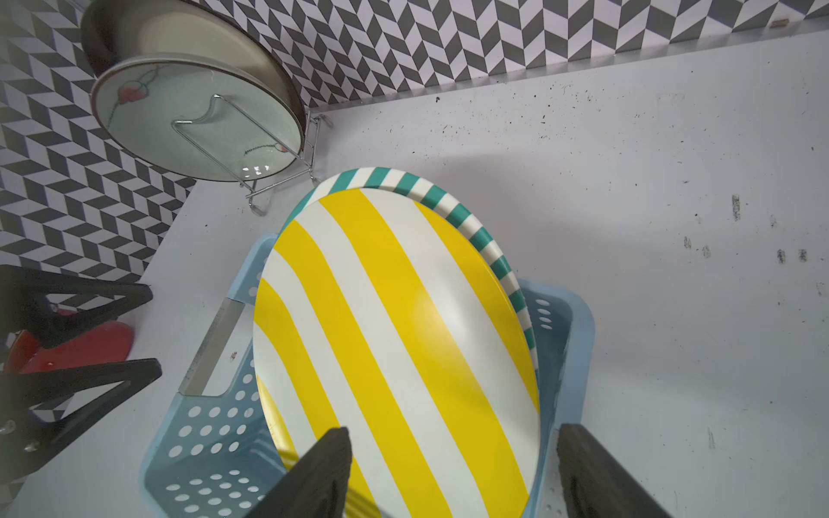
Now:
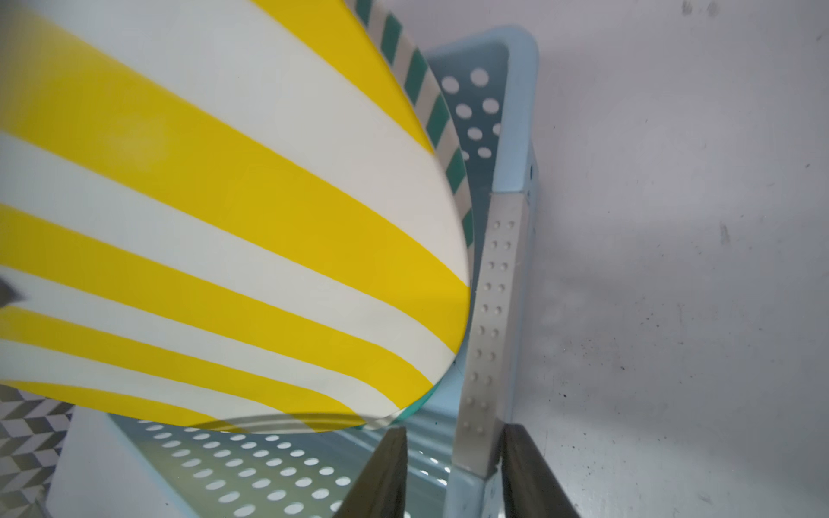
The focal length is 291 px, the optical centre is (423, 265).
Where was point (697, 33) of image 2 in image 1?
[682, 266]
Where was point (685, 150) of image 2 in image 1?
[672, 357]
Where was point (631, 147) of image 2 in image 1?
[632, 341]
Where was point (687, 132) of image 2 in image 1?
[673, 343]
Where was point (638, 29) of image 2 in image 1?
[640, 246]
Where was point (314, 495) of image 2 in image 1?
out of view
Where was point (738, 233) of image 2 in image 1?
[707, 436]
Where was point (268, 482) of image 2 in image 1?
out of view
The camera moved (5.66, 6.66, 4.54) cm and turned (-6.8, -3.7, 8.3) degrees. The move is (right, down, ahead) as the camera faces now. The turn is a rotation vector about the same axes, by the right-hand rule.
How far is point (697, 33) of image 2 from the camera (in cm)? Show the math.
Same point in image 1: (682, 266)
Lens distortion: small, but non-square pixels can throw off triangulation
Estimated depth ≈ 16.2 cm
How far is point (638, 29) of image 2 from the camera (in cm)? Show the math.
Same point in image 1: (640, 246)
Lens distortion: small, but non-square pixels can throw off triangulation
Estimated depth ≈ 17.7 cm
